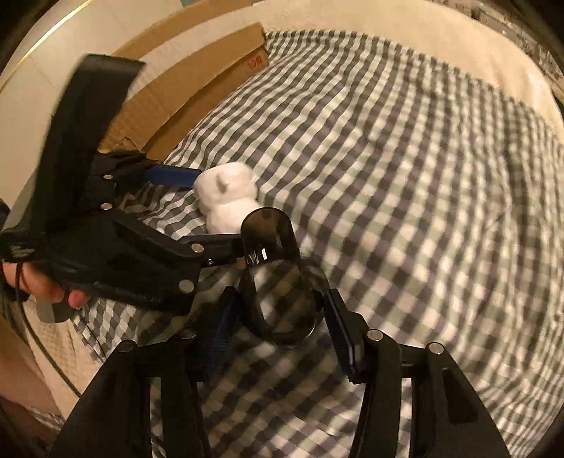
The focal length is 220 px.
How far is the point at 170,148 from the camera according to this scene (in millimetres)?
219

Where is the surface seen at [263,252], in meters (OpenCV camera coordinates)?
(-0.009, 0.008, 0.109)

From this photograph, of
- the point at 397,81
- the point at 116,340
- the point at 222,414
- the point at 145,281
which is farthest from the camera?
the point at 397,81

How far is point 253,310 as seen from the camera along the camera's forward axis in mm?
103

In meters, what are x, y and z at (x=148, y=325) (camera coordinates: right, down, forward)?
(-0.095, 0.063, 0.125)

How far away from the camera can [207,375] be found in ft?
0.20

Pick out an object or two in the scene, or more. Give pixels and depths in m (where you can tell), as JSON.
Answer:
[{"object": "dark see-through cup", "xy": [278, 282]}, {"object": "cloth", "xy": [423, 175], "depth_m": 0.138}]

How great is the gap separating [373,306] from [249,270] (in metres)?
0.07

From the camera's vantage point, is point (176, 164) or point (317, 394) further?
point (176, 164)

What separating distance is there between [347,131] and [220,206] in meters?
0.13

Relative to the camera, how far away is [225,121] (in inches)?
8.08

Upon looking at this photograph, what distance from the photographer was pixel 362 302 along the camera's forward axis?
0.379 ft

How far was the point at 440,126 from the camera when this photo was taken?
0.489 feet

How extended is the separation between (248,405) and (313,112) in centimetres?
24.7

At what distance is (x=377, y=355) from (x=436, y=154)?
16.9 centimetres

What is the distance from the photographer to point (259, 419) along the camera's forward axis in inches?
4.05

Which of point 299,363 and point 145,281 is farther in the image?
point 299,363

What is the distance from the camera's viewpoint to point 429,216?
122mm
